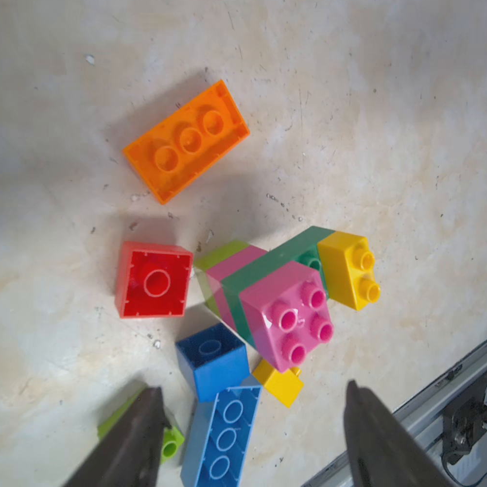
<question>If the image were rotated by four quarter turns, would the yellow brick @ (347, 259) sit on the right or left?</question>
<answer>right</answer>
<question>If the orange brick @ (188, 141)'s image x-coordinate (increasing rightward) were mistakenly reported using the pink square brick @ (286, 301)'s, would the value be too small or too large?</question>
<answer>too large</answer>
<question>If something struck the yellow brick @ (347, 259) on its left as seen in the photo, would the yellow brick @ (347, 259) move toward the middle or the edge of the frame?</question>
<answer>the edge</answer>
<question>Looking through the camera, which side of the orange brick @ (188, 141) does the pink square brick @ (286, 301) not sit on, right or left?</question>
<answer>left</answer>
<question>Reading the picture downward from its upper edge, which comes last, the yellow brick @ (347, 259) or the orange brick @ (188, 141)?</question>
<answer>the yellow brick</answer>
